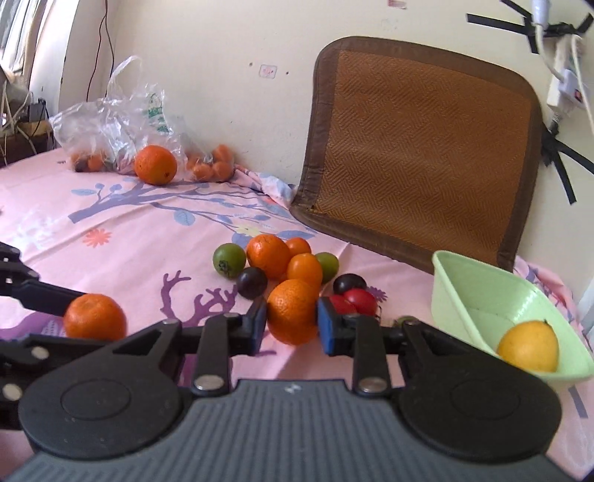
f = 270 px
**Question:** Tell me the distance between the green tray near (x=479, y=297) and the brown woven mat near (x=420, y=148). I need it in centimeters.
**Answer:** 23.5 cm

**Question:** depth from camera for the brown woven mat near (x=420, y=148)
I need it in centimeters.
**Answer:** 37.5 cm

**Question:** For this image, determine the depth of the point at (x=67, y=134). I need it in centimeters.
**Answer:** 36.4 cm

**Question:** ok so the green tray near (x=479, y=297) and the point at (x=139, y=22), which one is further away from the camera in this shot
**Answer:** the point at (x=139, y=22)

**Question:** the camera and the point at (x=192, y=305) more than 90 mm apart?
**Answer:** yes

